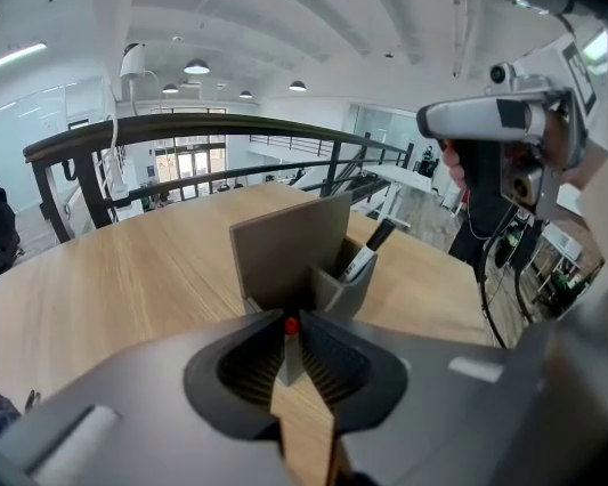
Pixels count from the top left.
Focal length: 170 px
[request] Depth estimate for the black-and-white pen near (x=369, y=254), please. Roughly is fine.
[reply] It's roughly 0.17 m from the lens.
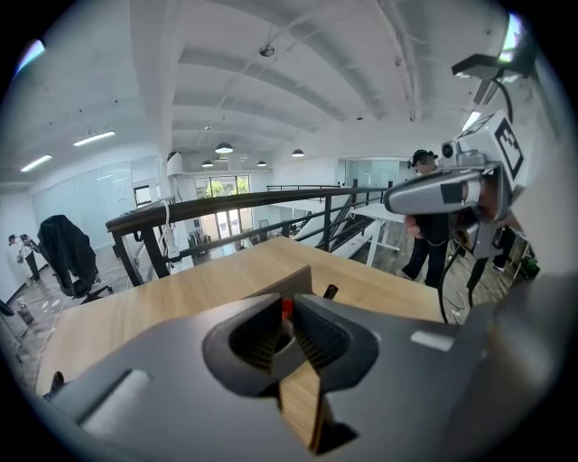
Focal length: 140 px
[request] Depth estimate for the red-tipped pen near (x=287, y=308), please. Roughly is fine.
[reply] It's roughly 0.10 m from the lens.
